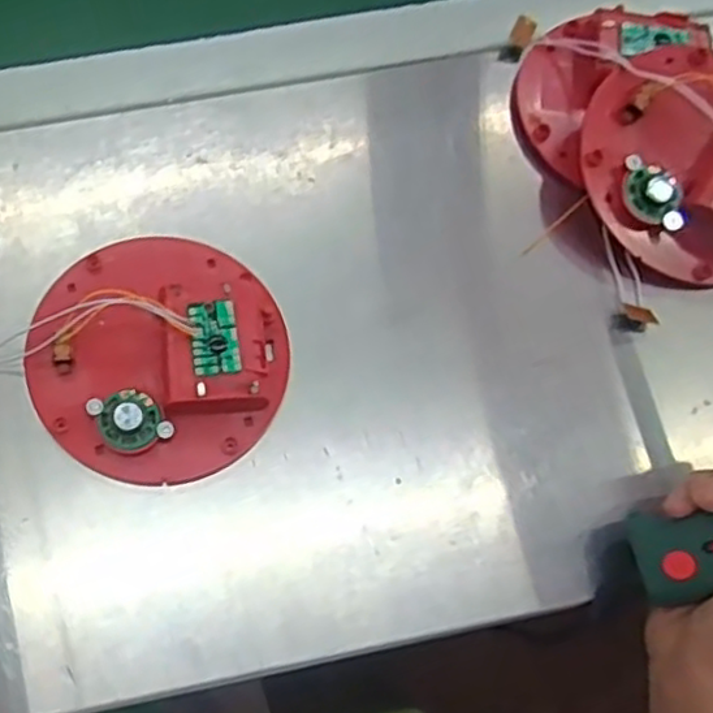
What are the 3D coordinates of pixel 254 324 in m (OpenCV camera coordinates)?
(-0.051, -0.014, 0.374)

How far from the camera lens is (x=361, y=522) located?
36.8 centimetres

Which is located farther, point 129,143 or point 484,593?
point 129,143

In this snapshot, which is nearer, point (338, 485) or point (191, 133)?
point (338, 485)

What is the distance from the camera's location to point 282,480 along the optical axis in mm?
368

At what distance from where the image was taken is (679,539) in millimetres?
360

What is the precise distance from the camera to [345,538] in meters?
0.365

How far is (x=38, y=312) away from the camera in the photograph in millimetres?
367

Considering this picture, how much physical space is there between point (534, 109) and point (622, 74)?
42mm

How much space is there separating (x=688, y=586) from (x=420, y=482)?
113mm

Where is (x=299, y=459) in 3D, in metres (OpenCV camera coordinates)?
(-0.030, 0.049, 0.374)

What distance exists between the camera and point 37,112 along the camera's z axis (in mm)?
420

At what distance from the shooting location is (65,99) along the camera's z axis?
42.8 cm

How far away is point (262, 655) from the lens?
0.337m

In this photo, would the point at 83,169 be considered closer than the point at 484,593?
No

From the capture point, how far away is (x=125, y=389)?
355 millimetres

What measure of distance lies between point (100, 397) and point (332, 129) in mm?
196

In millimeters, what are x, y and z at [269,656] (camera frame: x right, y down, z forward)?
(-40, 131, 338)

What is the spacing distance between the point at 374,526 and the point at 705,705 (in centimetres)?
14.5

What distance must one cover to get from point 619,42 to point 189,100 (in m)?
0.227

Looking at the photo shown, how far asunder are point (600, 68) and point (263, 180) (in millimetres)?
187
